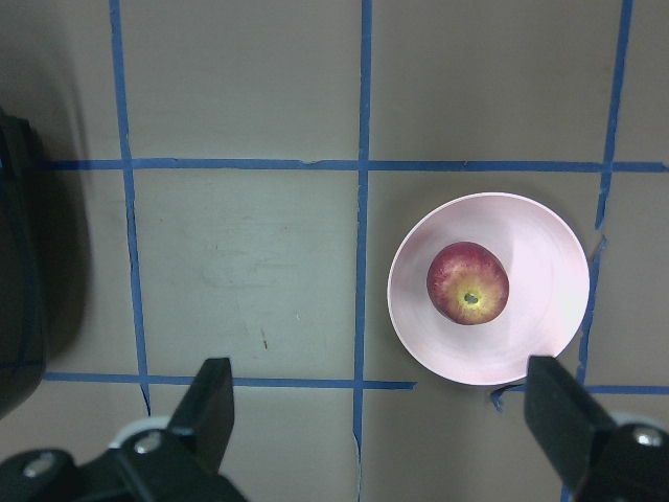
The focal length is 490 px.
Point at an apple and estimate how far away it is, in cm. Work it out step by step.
Position in the image: (467, 279)
Edges: (437, 254), (498, 314)
Size in the image = √((498 - 437)² + (314 - 254)²) = 86 px
Actual size ≈ 7.7 cm
Distance = focal length · actual size / size in the image = 490 · 7.7 / 86 = 43.9 cm
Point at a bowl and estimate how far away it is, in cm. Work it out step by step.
Position in the image: (537, 248)
Edges: (403, 342), (573, 232)
Size in the image = √((573 - 403)² + (342 - 232)²) = 202 px
Actual size ≈ 19.6 cm
Distance = focal length · actual size / size in the image = 490 · 19.6 / 202 = 47.5 cm
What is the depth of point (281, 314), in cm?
52.2
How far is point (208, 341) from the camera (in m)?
0.531
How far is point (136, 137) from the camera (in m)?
0.487
